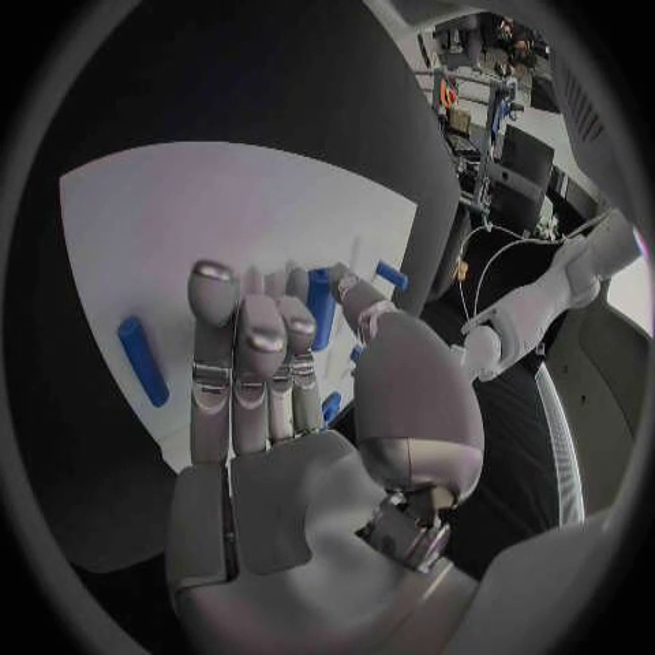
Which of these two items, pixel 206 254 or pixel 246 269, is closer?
pixel 206 254

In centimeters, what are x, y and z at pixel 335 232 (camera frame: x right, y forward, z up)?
(1.2, 16.2, 7.0)

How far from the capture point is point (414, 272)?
1.271ft

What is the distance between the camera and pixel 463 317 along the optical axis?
2.21 m

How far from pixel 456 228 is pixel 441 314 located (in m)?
1.37

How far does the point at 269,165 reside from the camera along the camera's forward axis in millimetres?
98

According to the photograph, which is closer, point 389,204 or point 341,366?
point 389,204

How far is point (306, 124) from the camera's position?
0.10m

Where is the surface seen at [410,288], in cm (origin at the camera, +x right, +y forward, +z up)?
(21.3, 41.1, 7.4)

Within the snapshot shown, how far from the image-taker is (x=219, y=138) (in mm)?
72

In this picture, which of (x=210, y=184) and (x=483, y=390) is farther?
(x=483, y=390)

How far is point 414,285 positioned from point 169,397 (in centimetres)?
49.8

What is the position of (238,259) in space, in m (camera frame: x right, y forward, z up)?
(-0.056, 0.112, 0.036)

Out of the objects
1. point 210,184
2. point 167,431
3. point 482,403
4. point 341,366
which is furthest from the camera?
point 482,403

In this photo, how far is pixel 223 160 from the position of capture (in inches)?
3.10

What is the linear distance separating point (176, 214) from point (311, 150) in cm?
9.9

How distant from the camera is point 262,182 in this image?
0.330 feet

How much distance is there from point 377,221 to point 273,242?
0.444 ft

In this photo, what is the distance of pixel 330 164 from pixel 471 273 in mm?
2965

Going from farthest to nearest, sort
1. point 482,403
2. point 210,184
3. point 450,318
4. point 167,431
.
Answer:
point 450,318 > point 482,403 > point 167,431 > point 210,184

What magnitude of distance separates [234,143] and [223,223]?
0.04 metres

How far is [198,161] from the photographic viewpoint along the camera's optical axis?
0.229 ft

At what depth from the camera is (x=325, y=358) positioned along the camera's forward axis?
25.1 cm
